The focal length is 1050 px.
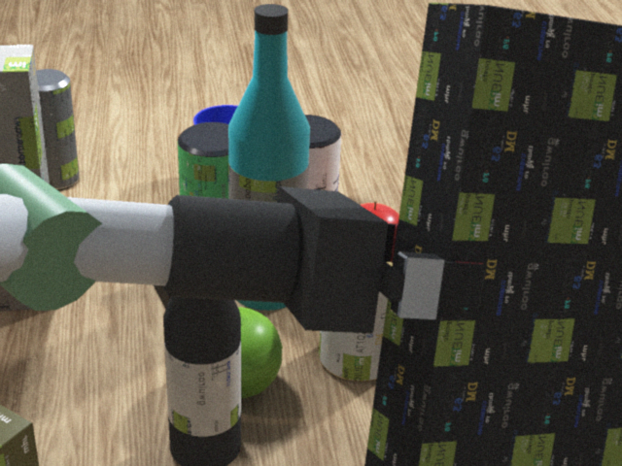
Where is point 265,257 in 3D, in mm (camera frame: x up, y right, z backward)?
(-13, -23, -535)

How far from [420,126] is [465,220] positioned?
62mm

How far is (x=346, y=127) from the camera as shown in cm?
138.6

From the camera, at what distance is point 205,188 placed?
111.3 cm

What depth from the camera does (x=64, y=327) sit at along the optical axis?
1014mm

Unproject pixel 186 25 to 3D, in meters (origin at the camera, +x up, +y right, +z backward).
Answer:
(0.328, -0.198, -1.659)

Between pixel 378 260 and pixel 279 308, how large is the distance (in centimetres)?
53.1

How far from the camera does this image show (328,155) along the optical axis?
1.13 metres

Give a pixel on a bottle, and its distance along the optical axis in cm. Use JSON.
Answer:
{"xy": [203, 380], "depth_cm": 80.9}

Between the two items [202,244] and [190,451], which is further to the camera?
[190,451]

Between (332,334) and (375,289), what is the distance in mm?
417

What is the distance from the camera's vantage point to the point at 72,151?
3.974 ft

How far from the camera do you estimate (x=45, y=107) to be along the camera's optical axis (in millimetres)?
1163

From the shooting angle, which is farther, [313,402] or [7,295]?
[7,295]

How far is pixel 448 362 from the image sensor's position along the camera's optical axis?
552 mm

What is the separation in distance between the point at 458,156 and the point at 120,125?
0.90m

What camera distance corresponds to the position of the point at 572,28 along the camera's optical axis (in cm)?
54.1

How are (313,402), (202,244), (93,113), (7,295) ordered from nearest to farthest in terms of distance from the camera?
(202,244) → (313,402) → (7,295) → (93,113)
